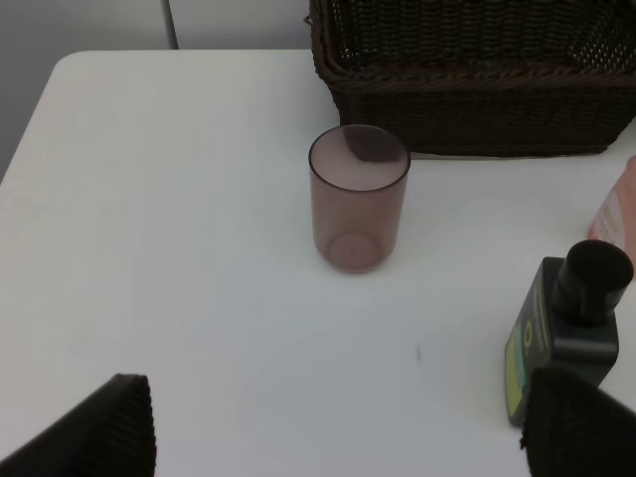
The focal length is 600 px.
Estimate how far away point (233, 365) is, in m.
0.41
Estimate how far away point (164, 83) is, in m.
0.61
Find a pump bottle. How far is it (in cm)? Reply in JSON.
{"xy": [571, 329], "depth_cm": 31.0}
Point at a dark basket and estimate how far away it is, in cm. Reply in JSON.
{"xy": [477, 80], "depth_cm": 45.8}
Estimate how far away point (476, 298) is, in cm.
45.0
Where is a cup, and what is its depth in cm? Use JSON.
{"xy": [358, 197], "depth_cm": 39.3}
